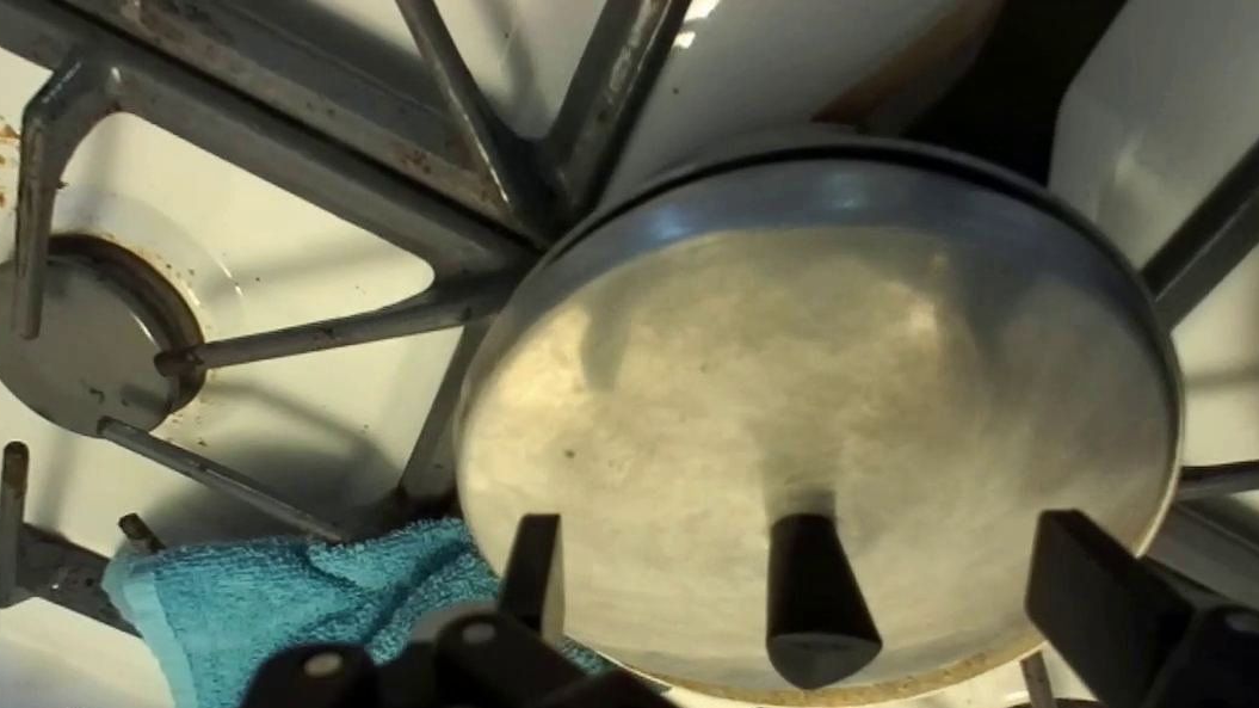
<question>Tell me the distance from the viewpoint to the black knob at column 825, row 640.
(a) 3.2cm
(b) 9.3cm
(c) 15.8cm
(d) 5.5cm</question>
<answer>c</answer>
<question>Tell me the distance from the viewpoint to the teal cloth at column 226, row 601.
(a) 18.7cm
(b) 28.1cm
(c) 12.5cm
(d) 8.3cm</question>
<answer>b</answer>
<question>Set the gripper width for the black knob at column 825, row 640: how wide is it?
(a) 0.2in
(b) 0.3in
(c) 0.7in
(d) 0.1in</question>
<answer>c</answer>
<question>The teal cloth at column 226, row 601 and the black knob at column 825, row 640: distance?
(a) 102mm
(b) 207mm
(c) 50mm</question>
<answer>b</answer>
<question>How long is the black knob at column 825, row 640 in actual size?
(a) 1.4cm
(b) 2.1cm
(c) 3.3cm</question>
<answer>c</answer>
